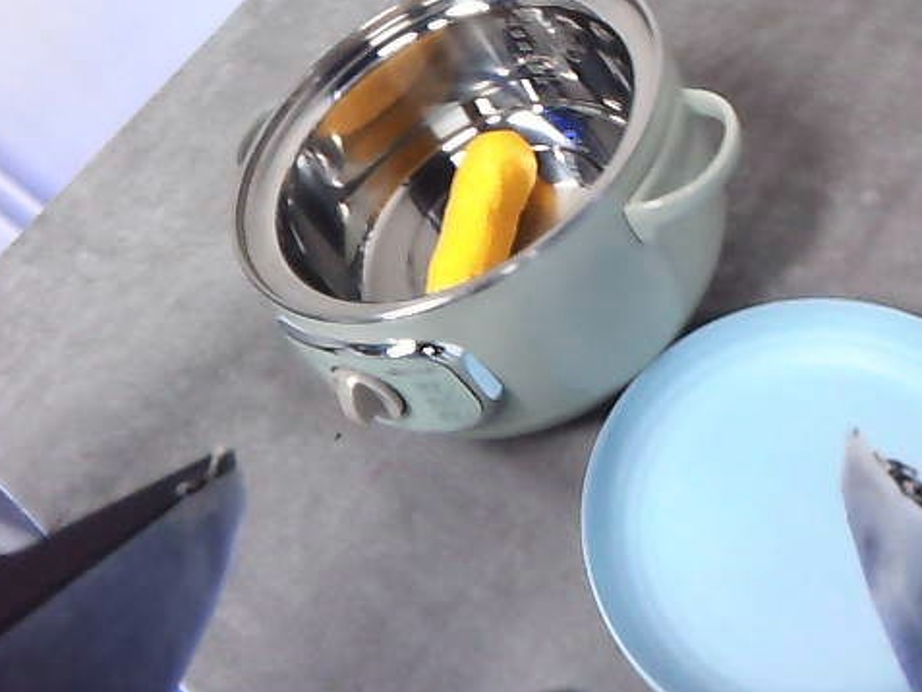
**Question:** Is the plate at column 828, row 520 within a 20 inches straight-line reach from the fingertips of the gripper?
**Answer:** Yes

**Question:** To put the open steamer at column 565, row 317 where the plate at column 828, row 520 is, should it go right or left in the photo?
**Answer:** Right

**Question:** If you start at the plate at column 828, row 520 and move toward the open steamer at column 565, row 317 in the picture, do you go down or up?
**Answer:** Up

